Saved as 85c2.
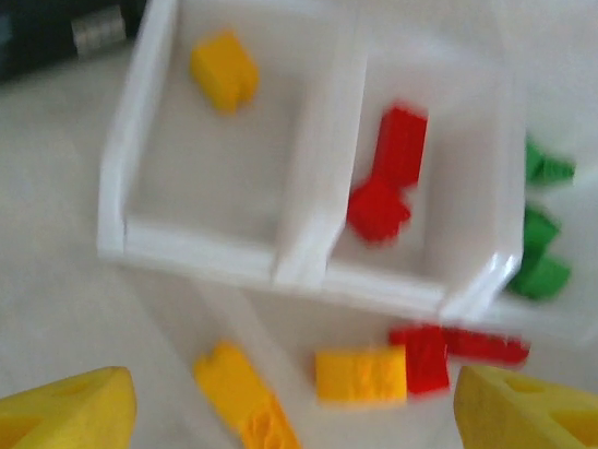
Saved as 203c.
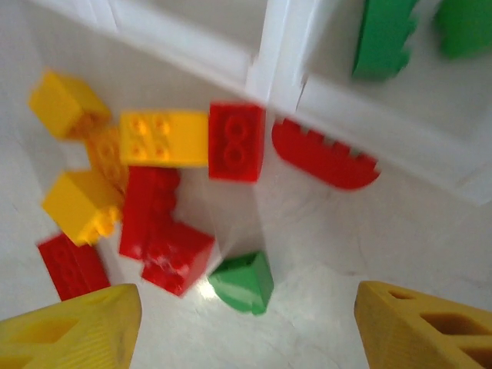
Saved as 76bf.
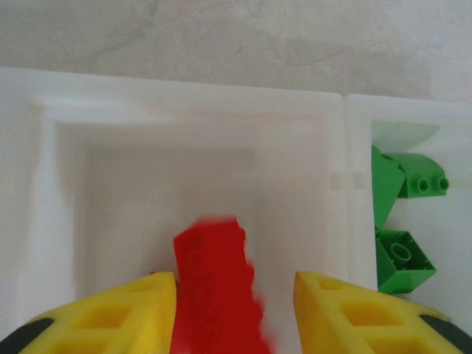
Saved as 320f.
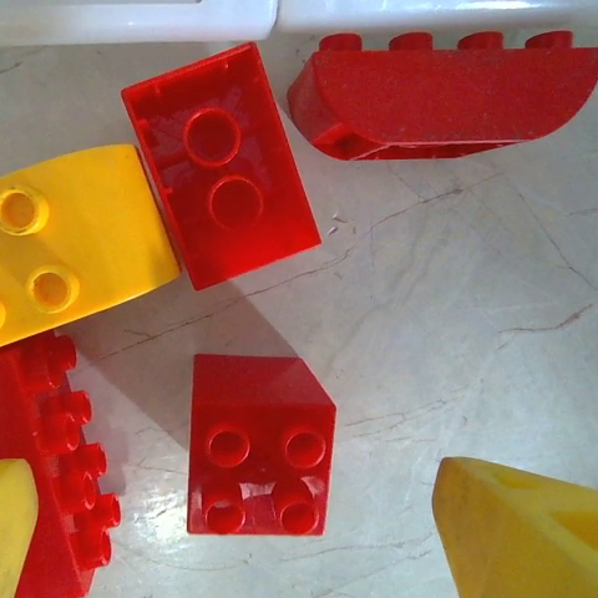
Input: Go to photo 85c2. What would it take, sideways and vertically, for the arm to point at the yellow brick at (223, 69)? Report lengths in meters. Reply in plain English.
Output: Jog 0.045 metres to the left and 0.042 metres up.
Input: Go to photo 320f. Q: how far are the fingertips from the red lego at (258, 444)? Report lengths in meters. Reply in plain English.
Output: Around 0.013 metres to the red lego at (258, 444).
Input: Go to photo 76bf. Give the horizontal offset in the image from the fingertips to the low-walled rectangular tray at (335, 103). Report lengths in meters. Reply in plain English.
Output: Approximately 0.040 metres to the right.
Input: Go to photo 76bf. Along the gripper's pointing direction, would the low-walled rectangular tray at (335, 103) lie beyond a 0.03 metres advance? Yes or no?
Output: Yes.
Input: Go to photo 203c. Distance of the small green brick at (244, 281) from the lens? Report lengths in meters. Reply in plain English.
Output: 0.185 metres.
